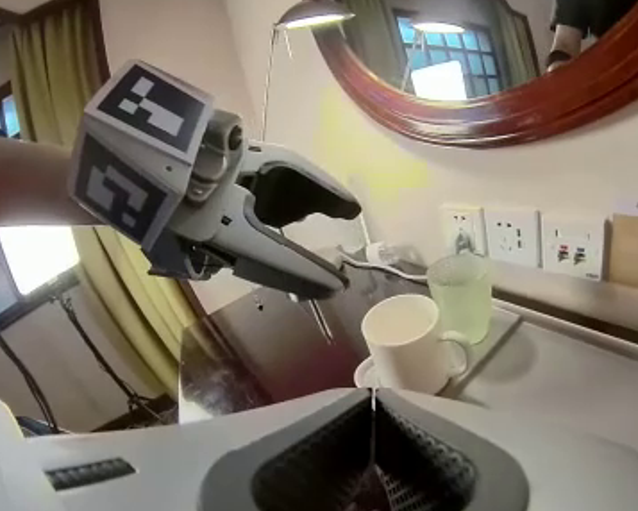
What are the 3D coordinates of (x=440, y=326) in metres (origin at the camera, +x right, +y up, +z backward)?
(0.118, -0.071, -0.242)

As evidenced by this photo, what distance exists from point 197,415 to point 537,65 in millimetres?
678

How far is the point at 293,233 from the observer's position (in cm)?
139.1

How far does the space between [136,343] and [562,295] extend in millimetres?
1659

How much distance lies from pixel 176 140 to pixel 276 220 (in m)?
0.141

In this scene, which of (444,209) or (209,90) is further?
(209,90)

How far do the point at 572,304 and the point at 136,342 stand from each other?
5.466 feet

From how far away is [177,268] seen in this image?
0.574 feet

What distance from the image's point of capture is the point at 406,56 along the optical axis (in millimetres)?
363

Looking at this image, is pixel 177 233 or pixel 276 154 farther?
pixel 276 154

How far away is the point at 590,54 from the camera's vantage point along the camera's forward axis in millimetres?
139

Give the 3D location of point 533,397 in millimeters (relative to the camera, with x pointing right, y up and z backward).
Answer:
(212, -150, -201)

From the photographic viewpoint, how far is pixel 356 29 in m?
0.432

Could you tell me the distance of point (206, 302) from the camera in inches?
50.94

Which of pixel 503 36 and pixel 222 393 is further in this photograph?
pixel 222 393

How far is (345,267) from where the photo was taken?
2.363 feet

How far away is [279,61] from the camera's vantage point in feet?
2.655
